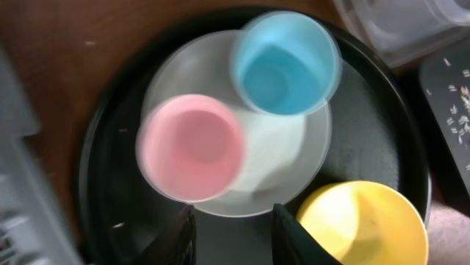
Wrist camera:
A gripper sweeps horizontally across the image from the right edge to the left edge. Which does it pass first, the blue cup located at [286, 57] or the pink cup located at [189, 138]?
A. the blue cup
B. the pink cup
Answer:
A
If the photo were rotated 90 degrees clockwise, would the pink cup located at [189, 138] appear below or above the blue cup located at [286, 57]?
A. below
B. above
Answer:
B
